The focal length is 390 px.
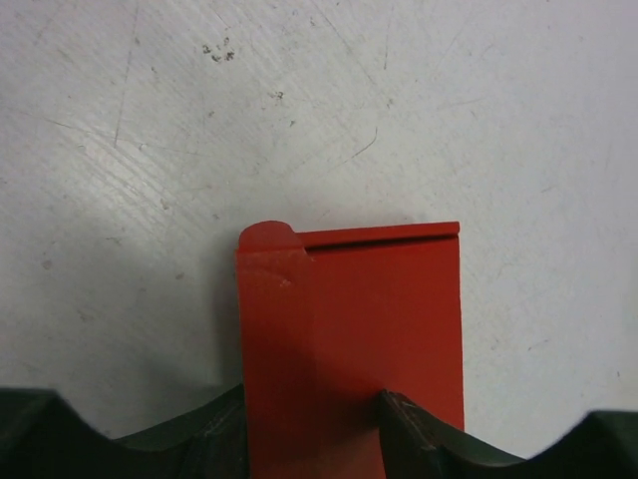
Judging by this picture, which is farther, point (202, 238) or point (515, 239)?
point (515, 239)

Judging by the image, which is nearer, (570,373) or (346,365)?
(346,365)

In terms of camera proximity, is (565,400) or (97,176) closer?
(97,176)

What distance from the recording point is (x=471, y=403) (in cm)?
21.8

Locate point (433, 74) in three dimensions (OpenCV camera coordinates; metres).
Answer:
(0.059, -0.083, 0.199)

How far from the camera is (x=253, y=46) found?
15.1 centimetres

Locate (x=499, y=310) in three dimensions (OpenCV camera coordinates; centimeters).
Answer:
(10.7, 4.3, 22.9)

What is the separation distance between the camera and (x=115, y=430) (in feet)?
0.422

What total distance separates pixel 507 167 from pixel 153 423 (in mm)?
222

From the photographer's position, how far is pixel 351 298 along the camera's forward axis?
0.447 feet

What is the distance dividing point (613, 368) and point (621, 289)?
62 mm

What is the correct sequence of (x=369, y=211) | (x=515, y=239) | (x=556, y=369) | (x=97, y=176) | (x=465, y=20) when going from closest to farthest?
(x=97, y=176), (x=369, y=211), (x=465, y=20), (x=515, y=239), (x=556, y=369)

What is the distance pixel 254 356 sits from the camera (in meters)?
0.115

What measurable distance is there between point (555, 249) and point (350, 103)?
0.180 m

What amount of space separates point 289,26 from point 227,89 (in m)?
0.040

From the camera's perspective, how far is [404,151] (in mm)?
190

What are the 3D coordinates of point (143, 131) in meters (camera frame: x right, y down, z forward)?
(-0.059, -0.036, 0.131)

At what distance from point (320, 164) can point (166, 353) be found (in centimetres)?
9.5

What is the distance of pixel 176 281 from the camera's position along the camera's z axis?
138 millimetres

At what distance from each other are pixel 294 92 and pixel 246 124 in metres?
0.026

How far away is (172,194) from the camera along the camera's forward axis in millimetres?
137

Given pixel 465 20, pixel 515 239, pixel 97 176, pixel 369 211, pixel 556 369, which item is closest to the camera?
pixel 97 176

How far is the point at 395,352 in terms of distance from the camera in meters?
0.144
